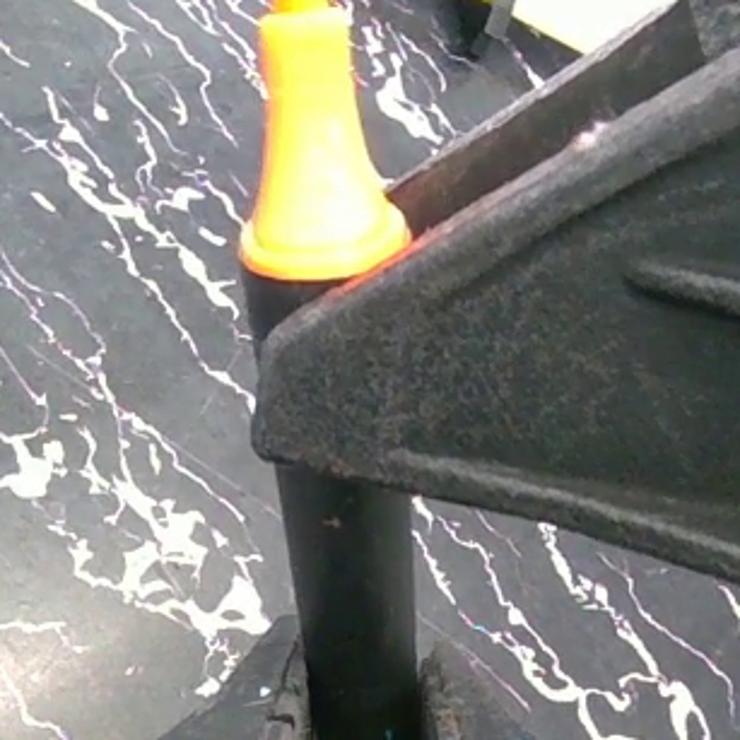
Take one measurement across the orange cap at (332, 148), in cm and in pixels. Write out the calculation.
Physical size ≈ 2.4 cm
Edge pixels: (320, 281), (346, 12)
Apparent size = √((346 - 320)² + (281 - 12)²) = 270 px
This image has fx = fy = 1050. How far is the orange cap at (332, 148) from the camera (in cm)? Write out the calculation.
Depth = focal length × physical size / apparent size = 1050 × 2.4 / 270 = 9.3 cm
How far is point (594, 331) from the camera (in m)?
0.085
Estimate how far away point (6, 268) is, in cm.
37.3
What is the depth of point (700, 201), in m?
0.079
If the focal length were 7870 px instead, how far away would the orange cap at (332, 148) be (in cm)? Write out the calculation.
Depth = focal length × physical size / apparent size = 7870 × 2.4 / 270 = 70.0 cm
